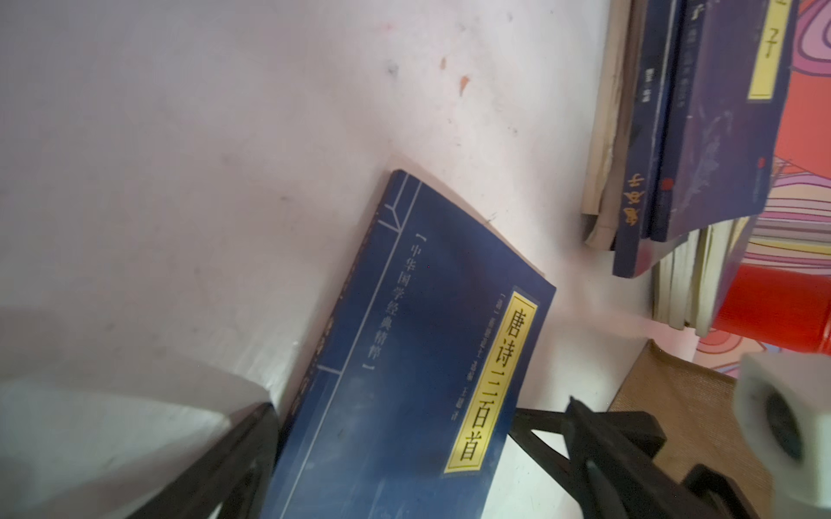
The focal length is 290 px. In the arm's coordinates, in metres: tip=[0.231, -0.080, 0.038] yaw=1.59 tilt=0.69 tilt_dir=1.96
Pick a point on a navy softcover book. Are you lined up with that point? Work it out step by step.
Navy softcover book: pixel (399, 422)
Spot straight below the gripper: (377, 378)
Error right in the image ≈ 0.011 m
Error up in the image ≈ -0.025 m
Image right, in the arm's axes = (cos(yaw), sin(yaw)) = (cos(1.59), sin(1.59)) = (-0.019, 1.000)
Image up, in the arm's axes = (-sin(yaw), cos(yaw)) = (-1.000, -0.019)
Move = error right · image right + error up · image up = 0.011 · (-0.019, 1.000) + (-0.025) · (-1.000, -0.019) = (0.025, 0.011) m
New position = tip + move = (0.231, -0.080) + (0.025, 0.011) = (0.256, -0.069) m
Distance to move = √(0.025² + 0.011²) = 0.027 m
Lined up (within 0.02 m)? 0.027 ≥ 0.02, so no
